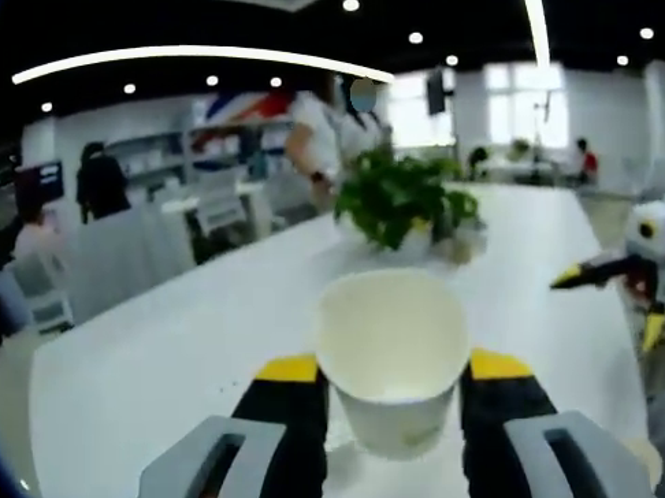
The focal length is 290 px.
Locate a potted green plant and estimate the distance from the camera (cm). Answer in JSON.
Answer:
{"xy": [398, 201], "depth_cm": 63.1}

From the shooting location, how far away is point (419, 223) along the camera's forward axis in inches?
28.06

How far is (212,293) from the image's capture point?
764 mm

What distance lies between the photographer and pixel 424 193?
65.8 centimetres

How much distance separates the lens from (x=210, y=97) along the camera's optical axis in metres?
4.57

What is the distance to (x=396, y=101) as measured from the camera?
5.49 meters

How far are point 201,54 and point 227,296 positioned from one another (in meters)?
3.50

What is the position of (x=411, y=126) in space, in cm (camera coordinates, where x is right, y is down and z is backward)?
(155.4, -250.6, -544.1)

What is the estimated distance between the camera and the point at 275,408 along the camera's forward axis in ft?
0.26

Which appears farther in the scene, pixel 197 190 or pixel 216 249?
pixel 216 249

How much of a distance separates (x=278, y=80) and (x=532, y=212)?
5.90 m

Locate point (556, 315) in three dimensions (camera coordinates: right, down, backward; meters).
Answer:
(0.418, 0.138, -0.427)

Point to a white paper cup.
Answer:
(392,345)

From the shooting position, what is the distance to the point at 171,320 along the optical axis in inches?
25.09

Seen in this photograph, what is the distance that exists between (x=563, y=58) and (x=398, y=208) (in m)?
5.49

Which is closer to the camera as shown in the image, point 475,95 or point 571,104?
point 571,104

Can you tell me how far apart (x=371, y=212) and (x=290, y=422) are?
0.66 m

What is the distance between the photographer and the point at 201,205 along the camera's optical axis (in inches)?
101.53

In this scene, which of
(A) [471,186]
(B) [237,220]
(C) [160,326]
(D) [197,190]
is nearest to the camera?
(C) [160,326]

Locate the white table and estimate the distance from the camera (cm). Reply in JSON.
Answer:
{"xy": [163, 359], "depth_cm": 49.5}
